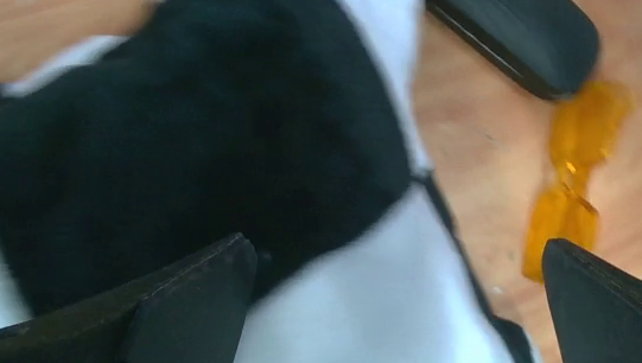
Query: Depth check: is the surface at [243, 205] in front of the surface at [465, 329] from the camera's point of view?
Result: yes
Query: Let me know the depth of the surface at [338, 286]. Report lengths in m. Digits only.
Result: 0.163
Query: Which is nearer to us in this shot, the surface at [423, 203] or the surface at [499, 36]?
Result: surface at [423, 203]
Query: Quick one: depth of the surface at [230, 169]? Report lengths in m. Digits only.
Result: 0.159
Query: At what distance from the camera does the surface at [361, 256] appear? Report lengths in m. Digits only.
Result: 0.168
